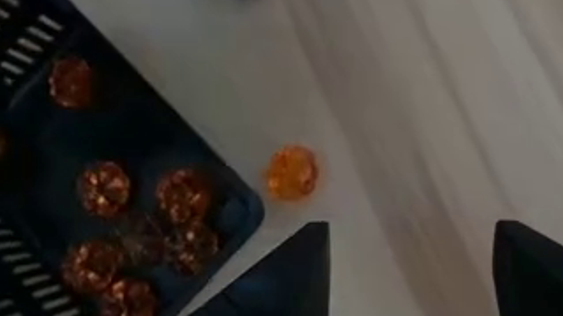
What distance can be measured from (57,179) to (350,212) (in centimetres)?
13.7

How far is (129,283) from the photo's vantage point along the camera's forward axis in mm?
256

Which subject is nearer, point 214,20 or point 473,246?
point 473,246

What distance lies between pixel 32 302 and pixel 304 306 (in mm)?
201

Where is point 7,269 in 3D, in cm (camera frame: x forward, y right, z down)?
(25.5, -11.3, 4.6)

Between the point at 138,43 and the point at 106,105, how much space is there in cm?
3.2

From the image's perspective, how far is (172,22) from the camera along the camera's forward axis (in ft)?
0.892

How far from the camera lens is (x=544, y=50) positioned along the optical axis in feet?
0.730

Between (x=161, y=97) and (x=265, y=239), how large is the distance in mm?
80

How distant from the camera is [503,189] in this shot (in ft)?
0.725

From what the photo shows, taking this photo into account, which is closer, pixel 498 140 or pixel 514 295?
pixel 514 295

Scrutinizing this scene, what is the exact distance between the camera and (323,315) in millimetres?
99

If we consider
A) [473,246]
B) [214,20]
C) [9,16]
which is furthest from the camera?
[214,20]

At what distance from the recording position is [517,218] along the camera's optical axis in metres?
0.218

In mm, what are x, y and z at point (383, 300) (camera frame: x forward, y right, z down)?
(230, 42, 58)

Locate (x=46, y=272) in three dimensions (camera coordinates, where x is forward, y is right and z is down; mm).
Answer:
(265, -101, 50)

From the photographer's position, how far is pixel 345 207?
9.40 inches

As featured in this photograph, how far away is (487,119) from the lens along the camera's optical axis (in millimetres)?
226

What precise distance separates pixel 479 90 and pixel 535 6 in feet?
0.140

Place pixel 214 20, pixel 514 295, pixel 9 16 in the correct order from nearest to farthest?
1. pixel 514 295
2. pixel 9 16
3. pixel 214 20

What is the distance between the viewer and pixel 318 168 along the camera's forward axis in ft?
0.799

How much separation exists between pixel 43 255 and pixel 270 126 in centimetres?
11.8

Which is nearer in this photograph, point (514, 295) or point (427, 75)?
point (514, 295)
